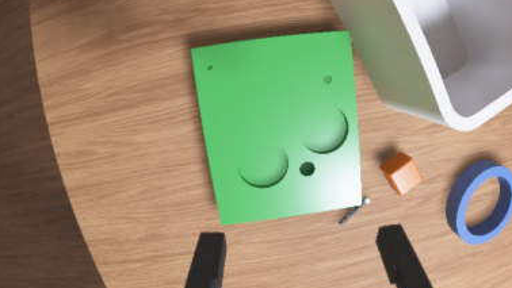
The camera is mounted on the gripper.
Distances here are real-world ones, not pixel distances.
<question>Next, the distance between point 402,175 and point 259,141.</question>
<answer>14 cm</answer>
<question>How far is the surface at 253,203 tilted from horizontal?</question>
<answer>0°</answer>
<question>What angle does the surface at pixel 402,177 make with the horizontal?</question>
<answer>1°</answer>
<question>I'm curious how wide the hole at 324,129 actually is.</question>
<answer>4 cm</answer>
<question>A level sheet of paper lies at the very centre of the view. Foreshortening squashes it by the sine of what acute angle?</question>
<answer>77°</answer>
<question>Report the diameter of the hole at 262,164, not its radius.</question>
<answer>4 cm</answer>
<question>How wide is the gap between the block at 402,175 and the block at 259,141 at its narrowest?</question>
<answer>3 cm</answer>
